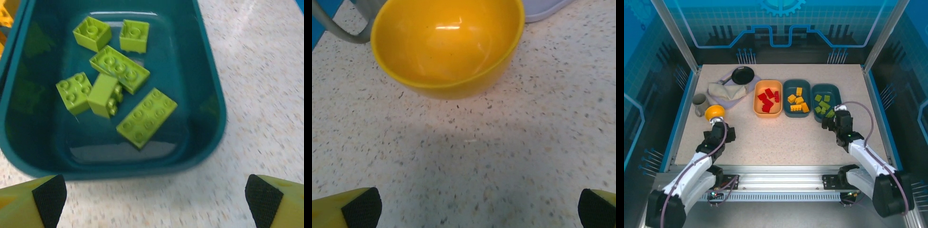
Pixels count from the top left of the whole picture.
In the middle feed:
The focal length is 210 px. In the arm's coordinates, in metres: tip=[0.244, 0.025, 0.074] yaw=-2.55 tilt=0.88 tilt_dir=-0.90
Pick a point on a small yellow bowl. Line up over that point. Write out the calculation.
Small yellow bowl: at (447, 44)
Going straight down, the gripper lands at: (488, 204)
Gap right in the picture ≈ -0.035 m
Gap up in the picture ≈ 0.140 m
Picture right, in the arm's axes = (cos(yaw), sin(yaw)) = (cos(-2.55), sin(-2.55)) = (-0.830, -0.558)
Picture up, in the arm's axes = (-sin(yaw), cos(yaw)) = (0.558, -0.830)
Move = gap right · picture right + gap up · picture up = -0.035 · (-0.830, -0.558) + 0.140 · (0.558, -0.830) = (0.107, -0.097) m
Goal = tip + move = (0.244, 0.025) + (0.107, -0.097) = (0.351, -0.072) m
Length of the move = √(0.107² + (-0.097)²) = 0.144 m
Lined up to begin with (within 0.02 m)? 0.144 ≥ 0.02, so no
